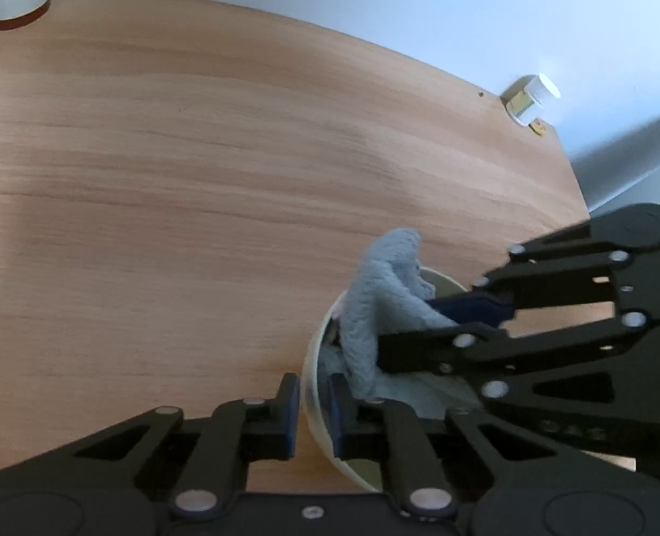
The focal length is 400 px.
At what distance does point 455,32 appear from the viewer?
46.1 centimetres

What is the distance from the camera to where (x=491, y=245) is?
39.5 centimetres

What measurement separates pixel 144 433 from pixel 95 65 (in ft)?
1.157

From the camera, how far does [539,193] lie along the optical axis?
491mm

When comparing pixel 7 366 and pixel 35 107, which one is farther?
pixel 35 107

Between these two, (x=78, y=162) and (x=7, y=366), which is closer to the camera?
(x=7, y=366)

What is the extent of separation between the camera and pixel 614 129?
60.9 cm

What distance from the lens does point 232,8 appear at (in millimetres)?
402

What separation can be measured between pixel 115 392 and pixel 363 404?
0.558 ft

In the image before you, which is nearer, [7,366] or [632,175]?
[7,366]

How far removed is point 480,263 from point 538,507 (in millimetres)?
348

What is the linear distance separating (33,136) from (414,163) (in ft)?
1.159

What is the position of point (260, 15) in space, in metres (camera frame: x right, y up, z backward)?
(-0.079, 0.309, -0.415)

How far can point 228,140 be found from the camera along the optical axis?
0.312 meters

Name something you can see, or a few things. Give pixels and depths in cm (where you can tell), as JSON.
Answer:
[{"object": "cream bowl", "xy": [447, 284]}, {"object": "grey-blue fluffy cloth", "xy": [385, 305]}, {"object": "wooden table", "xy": [154, 160], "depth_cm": 27.7}, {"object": "small white-capped bottle", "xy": [532, 98], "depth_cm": 52.7}]

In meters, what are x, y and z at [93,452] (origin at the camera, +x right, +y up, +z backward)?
(-0.049, -0.039, -0.068)

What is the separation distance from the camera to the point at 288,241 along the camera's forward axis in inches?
11.61

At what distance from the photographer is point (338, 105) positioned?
38.8 cm
